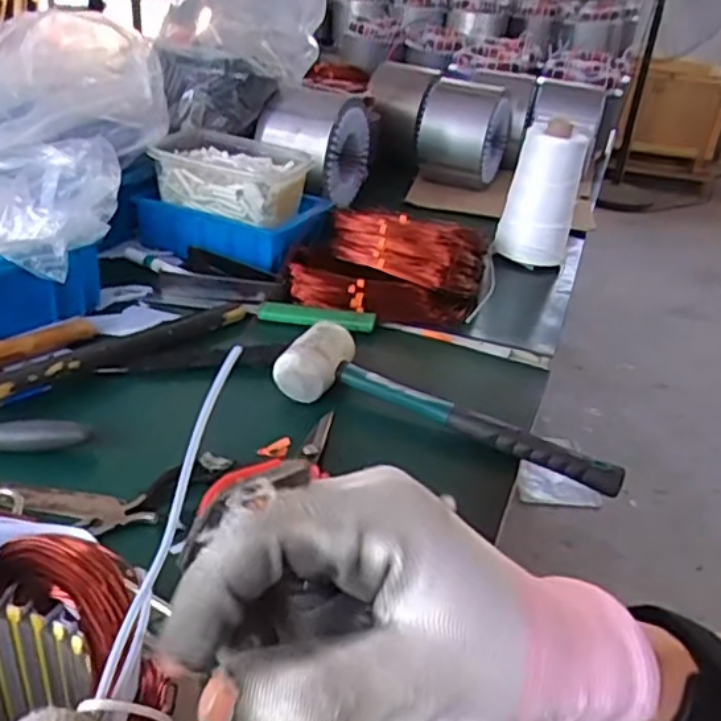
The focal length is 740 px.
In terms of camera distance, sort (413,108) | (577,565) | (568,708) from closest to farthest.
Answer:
(568,708) < (413,108) < (577,565)

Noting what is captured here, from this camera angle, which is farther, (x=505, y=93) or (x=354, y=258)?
(x=505, y=93)

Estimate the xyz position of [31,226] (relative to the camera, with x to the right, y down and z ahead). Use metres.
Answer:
(-0.272, -0.110, 0.612)

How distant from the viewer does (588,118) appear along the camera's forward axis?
4.035 ft

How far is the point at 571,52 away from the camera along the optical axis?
162.8 cm

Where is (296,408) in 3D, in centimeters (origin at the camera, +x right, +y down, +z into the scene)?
(-5.3, 4.0, 61.7)

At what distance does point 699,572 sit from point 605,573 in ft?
0.683

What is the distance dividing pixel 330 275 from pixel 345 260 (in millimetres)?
35

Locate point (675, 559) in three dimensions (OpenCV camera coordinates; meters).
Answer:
(0.653, 0.412, 1.540)

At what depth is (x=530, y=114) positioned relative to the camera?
1250 millimetres

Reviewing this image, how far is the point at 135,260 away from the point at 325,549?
2.196ft

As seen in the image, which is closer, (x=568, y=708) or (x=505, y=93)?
(x=568, y=708)

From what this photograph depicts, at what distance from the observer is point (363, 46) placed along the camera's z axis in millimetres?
1456

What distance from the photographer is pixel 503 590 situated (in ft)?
0.704

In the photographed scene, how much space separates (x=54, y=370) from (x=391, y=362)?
0.967 ft

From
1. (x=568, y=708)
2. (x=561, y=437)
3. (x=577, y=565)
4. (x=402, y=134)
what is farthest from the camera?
(x=561, y=437)

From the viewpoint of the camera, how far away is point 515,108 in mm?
1192

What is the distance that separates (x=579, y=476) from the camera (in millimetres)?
560

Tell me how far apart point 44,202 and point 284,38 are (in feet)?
1.237

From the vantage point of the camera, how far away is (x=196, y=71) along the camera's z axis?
2.773 feet

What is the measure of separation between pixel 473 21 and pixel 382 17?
0.207 metres

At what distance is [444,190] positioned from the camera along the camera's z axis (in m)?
1.150

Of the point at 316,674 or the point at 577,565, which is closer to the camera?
the point at 316,674
